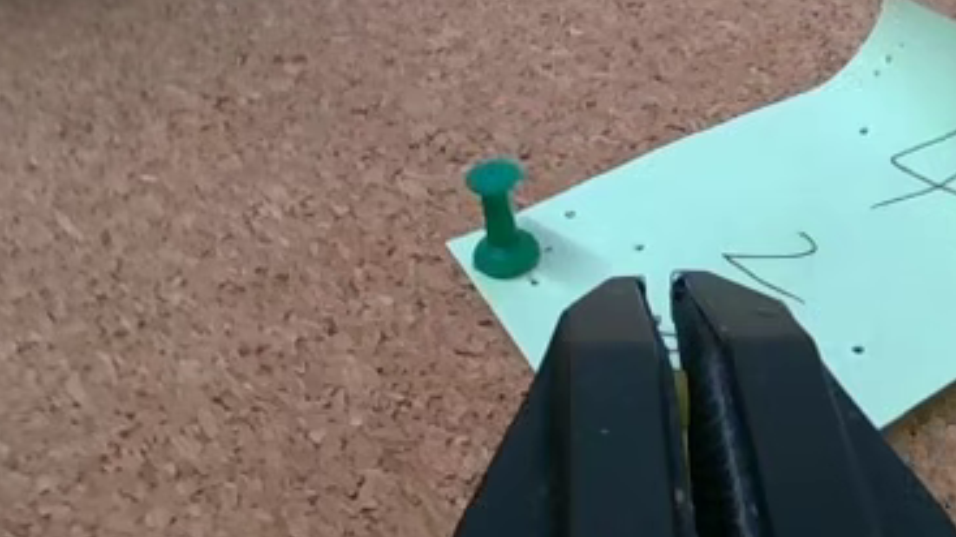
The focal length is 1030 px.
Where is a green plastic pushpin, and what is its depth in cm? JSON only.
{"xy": [498, 222], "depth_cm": 12.0}
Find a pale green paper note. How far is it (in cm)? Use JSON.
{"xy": [884, 233], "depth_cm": 12.1}
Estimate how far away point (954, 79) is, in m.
0.14
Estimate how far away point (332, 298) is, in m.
0.12
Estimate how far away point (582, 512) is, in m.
0.06
